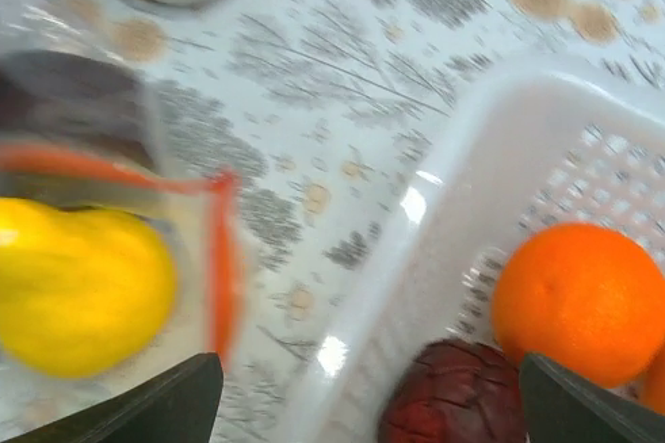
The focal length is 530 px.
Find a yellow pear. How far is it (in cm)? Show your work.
Position in the image: (76, 287)
Endpoints: (54, 376), (72, 212)
Apparent span = √((72 - 54)² + (376 - 212)²) = 165 px
True span ≈ 6.4 cm
Depth = focal length · true span / apparent span = 530 · 6.4 / 165 = 20.6 cm
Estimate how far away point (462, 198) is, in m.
0.216
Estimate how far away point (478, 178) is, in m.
0.222
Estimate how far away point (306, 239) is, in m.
0.286
